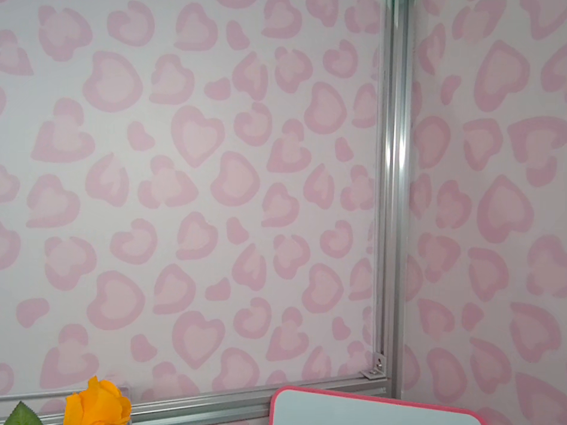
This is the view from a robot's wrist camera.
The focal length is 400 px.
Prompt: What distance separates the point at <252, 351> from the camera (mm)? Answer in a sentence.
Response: The point at <252, 351> is at a depth of 586 millimeters.

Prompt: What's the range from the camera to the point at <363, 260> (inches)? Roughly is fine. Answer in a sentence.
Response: The point at <363, 260> appears at a camera distance of 26 inches.

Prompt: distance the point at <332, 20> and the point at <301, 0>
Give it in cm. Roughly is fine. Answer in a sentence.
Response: The distance from the point at <332, 20> to the point at <301, 0> is 5 centimeters.

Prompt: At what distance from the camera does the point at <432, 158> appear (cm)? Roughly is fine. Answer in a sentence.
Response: The point at <432, 158> has a depth from the camera of 60 centimeters.

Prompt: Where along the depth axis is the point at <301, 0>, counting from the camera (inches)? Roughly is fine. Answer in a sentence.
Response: The estimated depth of the point at <301, 0> from the camera is 24 inches.

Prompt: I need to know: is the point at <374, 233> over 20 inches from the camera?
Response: yes

